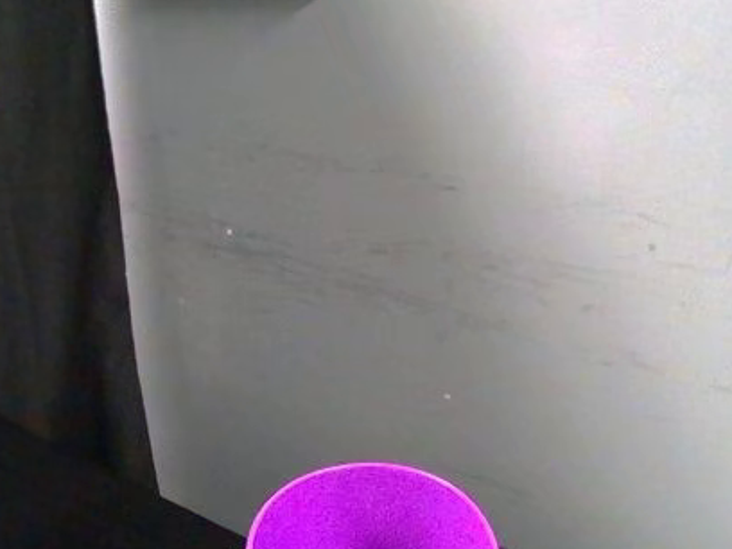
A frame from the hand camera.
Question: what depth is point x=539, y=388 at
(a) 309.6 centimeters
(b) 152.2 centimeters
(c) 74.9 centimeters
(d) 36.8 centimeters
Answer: (c) 74.9 centimeters

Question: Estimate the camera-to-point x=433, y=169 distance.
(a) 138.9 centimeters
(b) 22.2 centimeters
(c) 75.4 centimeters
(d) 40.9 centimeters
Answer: (c) 75.4 centimeters

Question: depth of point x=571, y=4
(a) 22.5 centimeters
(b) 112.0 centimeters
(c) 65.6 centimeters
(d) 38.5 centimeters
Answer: (c) 65.6 centimeters

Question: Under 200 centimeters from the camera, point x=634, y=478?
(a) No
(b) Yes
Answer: (b) Yes

